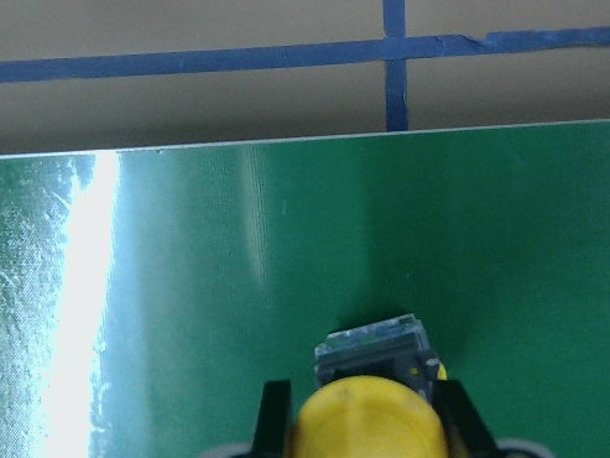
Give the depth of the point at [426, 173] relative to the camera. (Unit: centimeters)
20.0
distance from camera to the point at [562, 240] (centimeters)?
20.0
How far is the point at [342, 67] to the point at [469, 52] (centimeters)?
5.9
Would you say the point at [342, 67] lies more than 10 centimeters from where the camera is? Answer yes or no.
Yes.
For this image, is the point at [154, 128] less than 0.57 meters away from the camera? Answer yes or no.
Yes.
